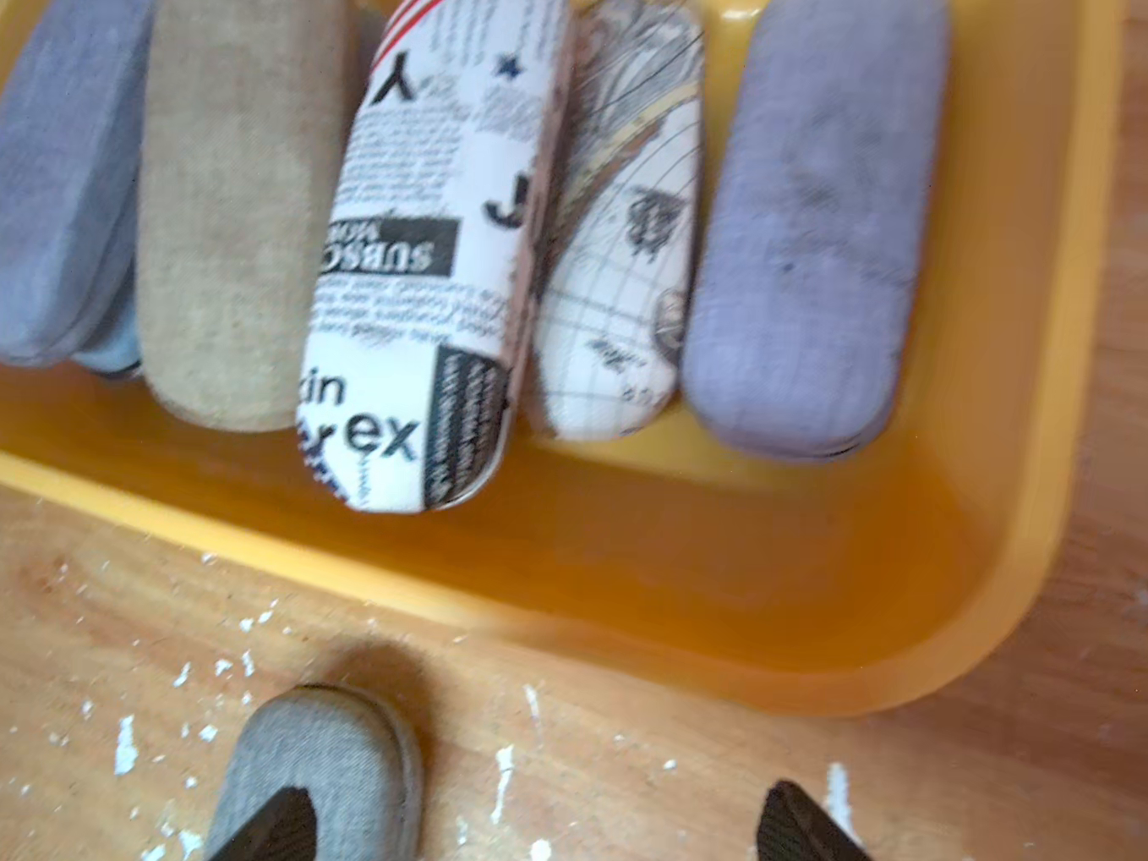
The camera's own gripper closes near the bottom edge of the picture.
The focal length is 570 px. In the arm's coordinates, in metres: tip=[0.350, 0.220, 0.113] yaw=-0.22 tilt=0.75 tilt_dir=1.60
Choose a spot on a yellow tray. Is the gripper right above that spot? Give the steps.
Yellow tray: at (734, 537)
Where the gripper would land: (610, 740)
Gap right in the image ≈ 0.044 m
Gap up in the image ≈ 0.062 m
Image right, in the arm's axes = (cos(yaw), sin(yaw)) = (cos(-0.22), sin(-0.22)) = (0.976, -0.218)
Image up, in the arm's axes = (-sin(yaw), cos(yaw)) = (0.218, 0.976)
Move = gap right × image right + gap up × image up = 0.044 × (0.976, -0.218) + 0.062 × (0.218, 0.976) = (0.056, 0.051) m
Goal = tip + move = (0.350, 0.220) + (0.056, 0.051) = (0.406, 0.271) m
Distance to move = √(0.056² + 0.051²) = 0.076 m
Lined up (within 0.02 m)? 0.076 ≥ 0.02, so no
